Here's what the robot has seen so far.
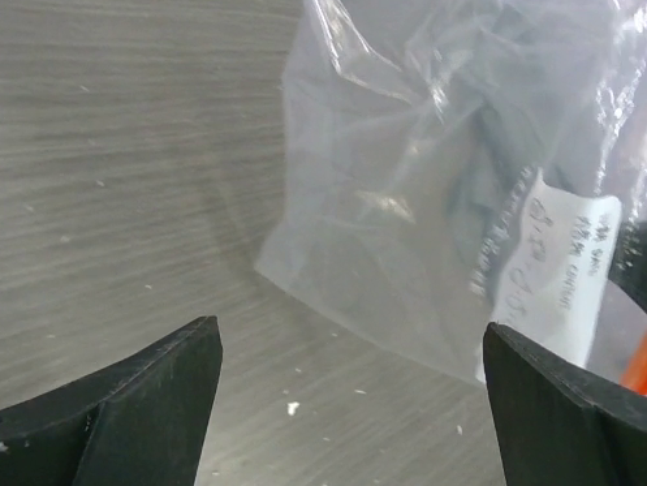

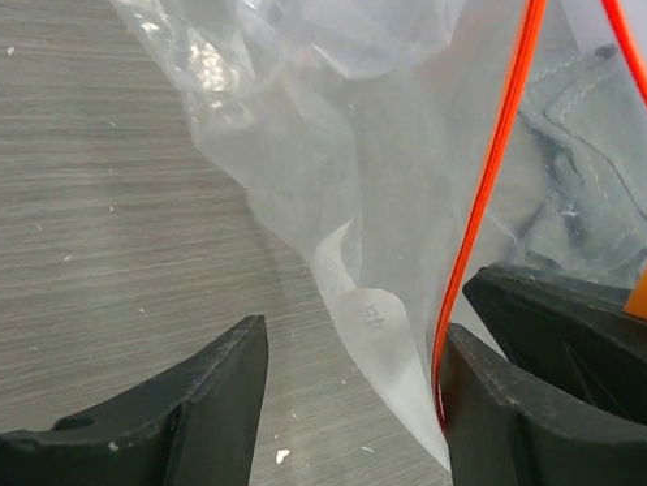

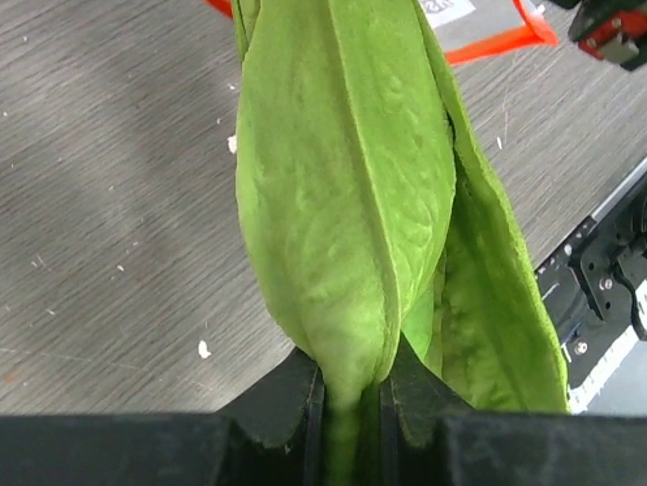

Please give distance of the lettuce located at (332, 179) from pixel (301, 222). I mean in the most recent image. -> 1.1 centimeters.
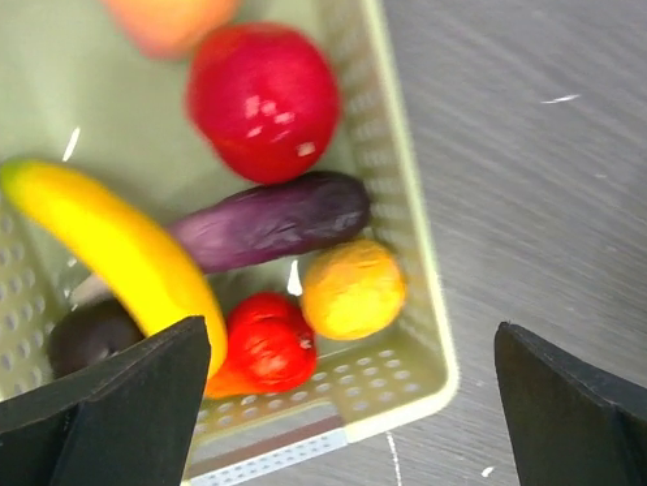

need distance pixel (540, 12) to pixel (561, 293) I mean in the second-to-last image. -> 20.6 centimeters.
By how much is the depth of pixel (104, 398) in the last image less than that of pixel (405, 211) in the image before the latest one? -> 2.0 centimeters.
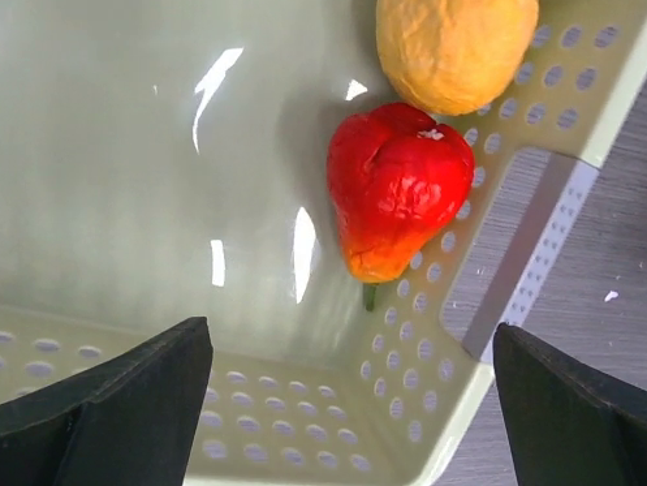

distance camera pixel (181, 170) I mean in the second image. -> 37.5 centimeters.
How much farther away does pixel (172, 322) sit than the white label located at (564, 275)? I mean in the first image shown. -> 11.6 centimeters.
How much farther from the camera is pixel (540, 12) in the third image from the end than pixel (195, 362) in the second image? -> 25.3 centimeters.
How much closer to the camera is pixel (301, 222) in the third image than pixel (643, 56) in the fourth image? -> 23.8 centimeters.
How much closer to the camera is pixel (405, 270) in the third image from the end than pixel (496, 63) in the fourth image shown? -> 22.2 centimeters.
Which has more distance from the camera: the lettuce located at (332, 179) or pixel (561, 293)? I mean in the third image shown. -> Pixel (561, 293).
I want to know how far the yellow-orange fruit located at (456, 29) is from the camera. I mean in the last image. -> 16.7 centimeters.
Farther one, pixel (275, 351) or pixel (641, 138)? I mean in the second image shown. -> Pixel (641, 138).
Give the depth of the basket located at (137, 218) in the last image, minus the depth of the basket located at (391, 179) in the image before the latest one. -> -4.9 centimeters.
